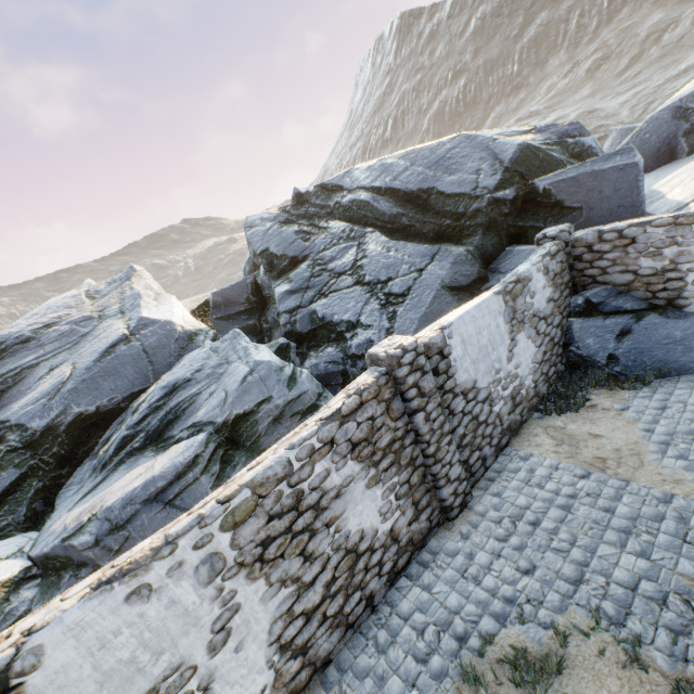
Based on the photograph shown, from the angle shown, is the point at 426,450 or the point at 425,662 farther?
the point at 426,450

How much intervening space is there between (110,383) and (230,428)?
18.2 ft

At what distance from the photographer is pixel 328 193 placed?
14.8m

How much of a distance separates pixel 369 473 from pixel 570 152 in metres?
14.1

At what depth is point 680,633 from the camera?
368 centimetres

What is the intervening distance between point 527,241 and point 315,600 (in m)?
10.7

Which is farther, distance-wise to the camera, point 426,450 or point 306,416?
point 306,416

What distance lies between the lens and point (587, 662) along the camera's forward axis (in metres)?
3.75

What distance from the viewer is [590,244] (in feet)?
25.9

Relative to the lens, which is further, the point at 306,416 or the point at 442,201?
the point at 442,201

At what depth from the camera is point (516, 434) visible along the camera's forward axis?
7234 millimetres

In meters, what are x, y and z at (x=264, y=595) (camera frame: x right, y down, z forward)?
(-0.97, 2.92, 4.07)

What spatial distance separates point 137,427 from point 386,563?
7.07m

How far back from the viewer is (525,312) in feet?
23.9

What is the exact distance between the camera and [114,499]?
21.6 ft

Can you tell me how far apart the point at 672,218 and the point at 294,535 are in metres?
8.92

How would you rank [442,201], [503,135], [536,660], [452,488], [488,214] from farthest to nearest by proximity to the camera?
1. [503,135]
2. [442,201]
3. [488,214]
4. [452,488]
5. [536,660]

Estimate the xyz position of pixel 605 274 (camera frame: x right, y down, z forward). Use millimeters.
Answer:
(5951, -1659, 7984)

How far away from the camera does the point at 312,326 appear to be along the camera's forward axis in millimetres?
10672

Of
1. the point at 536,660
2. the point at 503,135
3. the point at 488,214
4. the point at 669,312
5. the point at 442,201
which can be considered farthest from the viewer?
the point at 503,135

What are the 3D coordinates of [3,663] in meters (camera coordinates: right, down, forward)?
(-2.77, 2.55, 2.80)

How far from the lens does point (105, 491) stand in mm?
7242

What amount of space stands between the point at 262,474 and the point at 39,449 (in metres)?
9.36
